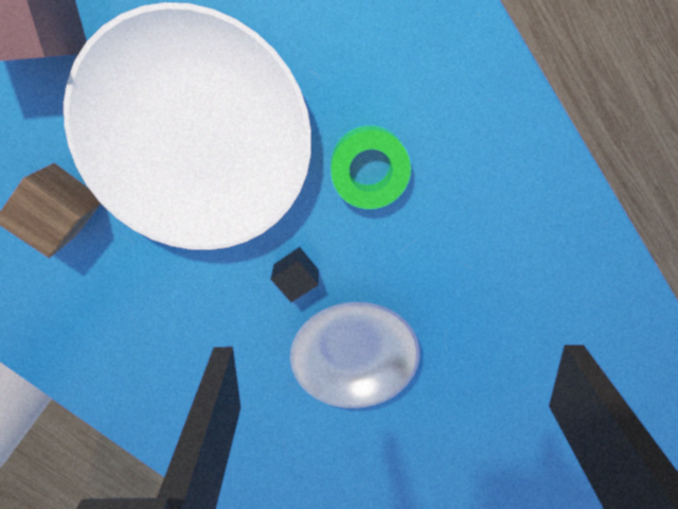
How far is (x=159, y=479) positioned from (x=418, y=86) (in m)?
1.420

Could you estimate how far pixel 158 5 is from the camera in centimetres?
28.5

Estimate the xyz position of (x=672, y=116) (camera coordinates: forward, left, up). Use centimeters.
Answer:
(98.2, -68.8, 28.5)

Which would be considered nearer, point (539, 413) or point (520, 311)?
point (520, 311)

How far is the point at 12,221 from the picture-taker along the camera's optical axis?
32.9cm

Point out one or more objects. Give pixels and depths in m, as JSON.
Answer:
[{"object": "bowl", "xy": [186, 126], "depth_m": 0.343}, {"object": "cube", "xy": [48, 209], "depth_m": 0.326}, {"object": "block", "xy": [295, 275], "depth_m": 0.370}]

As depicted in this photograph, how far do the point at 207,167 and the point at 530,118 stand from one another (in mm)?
242

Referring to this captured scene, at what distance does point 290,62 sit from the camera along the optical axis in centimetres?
33.0

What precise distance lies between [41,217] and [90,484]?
136.0 centimetres

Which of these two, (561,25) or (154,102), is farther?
(561,25)

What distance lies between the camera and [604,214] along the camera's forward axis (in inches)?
15.18

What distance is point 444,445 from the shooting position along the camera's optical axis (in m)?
0.489

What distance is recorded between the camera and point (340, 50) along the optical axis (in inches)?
12.92

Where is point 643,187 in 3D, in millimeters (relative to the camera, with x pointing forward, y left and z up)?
(1046, -669, 148)

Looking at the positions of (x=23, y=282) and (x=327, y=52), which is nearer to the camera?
(x=327, y=52)

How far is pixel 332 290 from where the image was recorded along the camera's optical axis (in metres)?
0.408

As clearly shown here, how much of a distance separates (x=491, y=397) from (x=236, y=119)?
34.5cm

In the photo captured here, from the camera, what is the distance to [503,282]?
410 mm
